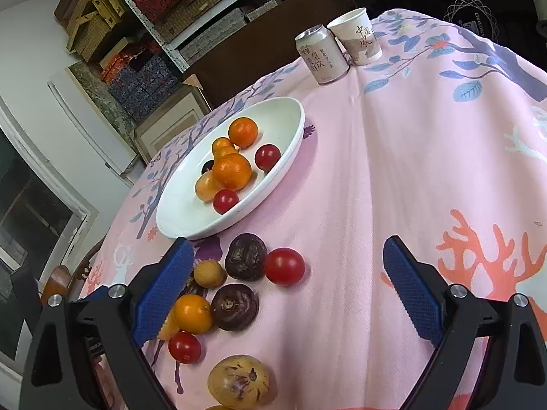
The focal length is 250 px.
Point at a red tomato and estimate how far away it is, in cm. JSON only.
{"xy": [284, 264], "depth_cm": 17.0}
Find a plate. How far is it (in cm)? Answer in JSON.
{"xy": [279, 117], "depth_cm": 35.9}
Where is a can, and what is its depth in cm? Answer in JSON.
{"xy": [318, 49], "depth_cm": 35.8}
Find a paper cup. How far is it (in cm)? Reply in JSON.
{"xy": [354, 30], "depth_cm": 33.3}
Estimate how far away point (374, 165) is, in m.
0.21
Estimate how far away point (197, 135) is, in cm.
58.9
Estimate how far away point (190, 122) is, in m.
1.28
